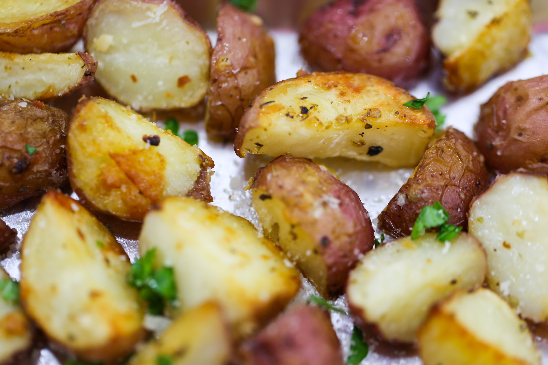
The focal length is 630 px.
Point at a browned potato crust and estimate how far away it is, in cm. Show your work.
Pixel: (313, 219)
Edge pixels: (270, 162), (350, 269)
Size in the image = √((350 - 270)² + (269 - 162)²) = 134 px
Actual size ≈ 3.2 cm
Distance = focal length × actual size / size in the image = 630 × 3.2 / 134 = 15.0 cm
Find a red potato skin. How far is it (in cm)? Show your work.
Pixel: (439, 184)
Edge pixels: (385, 231), (477, 150)
Size in the image = √((477 - 385)² + (231 - 150)²) = 123 px
Actual size ≈ 3.1 cm
Distance = focal length × actual size / size in the image = 630 × 3.1 / 123 = 15.9 cm
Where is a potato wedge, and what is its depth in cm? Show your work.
Pixel: (336, 120)
Edge pixels: (242, 118), (434, 123)
Size in the image = √((434 - 242)² + (123 - 118)²) = 192 px
Actual size ≈ 4.9 cm
Distance = focal length × actual size / size in the image = 630 × 4.9 / 192 = 16.1 cm
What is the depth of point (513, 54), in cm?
19.2
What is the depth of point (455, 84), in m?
0.188
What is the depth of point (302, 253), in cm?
15.0
